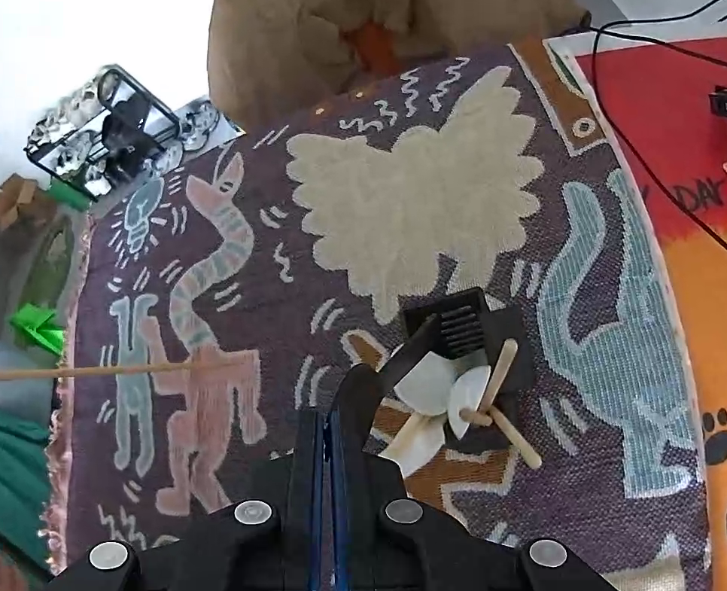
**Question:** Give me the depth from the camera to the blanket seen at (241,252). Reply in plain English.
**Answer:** The blanket seen at (241,252) has a depth from the camera of 47.8 cm.

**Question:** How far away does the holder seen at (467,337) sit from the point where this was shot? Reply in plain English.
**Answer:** From the lens, the holder seen at (467,337) is about 22.7 cm away.

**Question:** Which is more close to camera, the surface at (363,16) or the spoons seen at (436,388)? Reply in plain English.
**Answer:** Weighing the surface at (363,16) against the spoons seen at (436,388) for camera distance, the nearer is the spoons seen at (436,388).

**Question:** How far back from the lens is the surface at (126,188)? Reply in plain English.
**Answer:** The scene depth at the surface at (126,188) is 196.0 cm.

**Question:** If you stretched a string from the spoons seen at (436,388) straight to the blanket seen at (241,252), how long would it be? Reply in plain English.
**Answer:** distance from the spoons seen at (436,388) to the blanket seen at (241,252) is roughly 32.2 cm

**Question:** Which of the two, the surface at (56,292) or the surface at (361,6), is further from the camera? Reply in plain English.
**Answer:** Of the surface at (56,292) and the surface at (361,6), the more distant from the viewpoint is the surface at (56,292).

